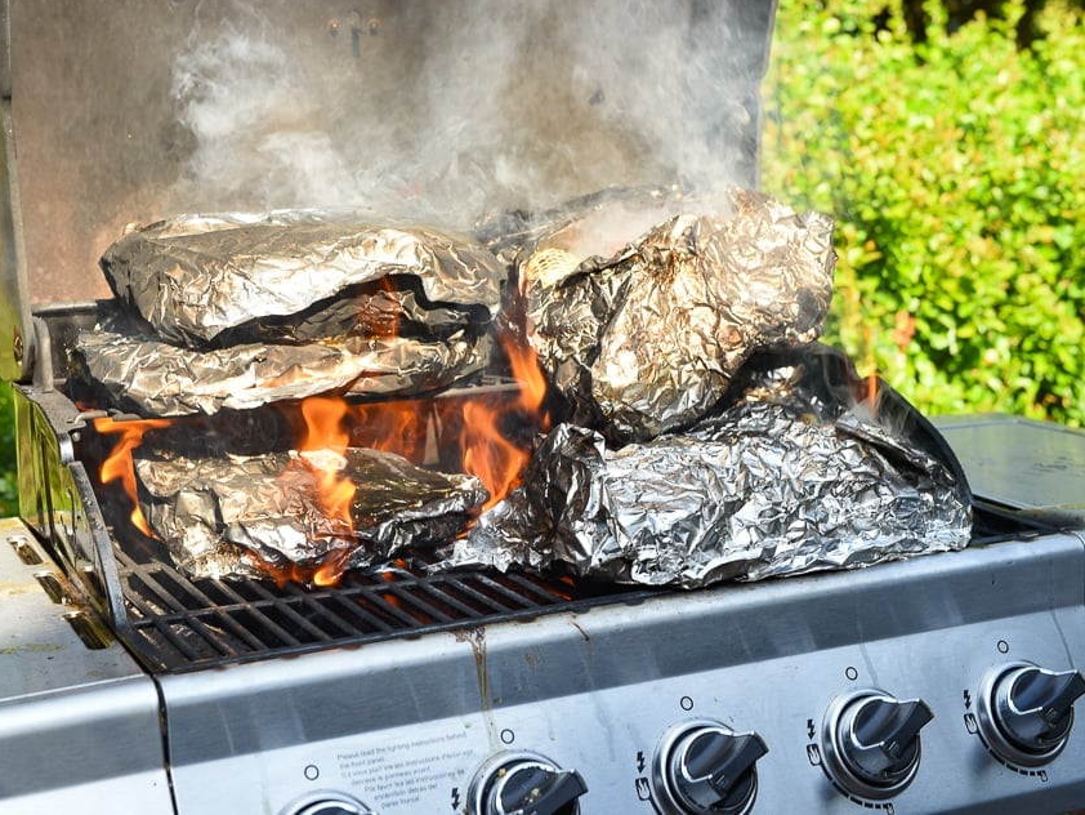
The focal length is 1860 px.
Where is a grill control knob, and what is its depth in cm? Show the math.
Position in the image: (873, 742)
Endpoints: (849, 792), (893, 698)
Apparent size = √((893 - 849)² + (792 - 698)²) = 104 px
True size ≈ 5.6 cm
Distance = focal length · true size / apparent size = 1860 · 5.6 / 104 = 100.2 cm
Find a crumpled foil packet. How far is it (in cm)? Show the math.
Position in the image: (731, 495)
Endpoints: (456, 542), (959, 476)
Apparent size = √((959 - 456)² + (542 - 476)²) = 507 px
True size ≈ 29.7 cm
Distance = focal length · true size / apparent size = 1860 · 29.7 / 507 = 109.0 cm
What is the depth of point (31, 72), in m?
1.305
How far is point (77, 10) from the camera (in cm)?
132.2
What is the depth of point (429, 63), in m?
1.452
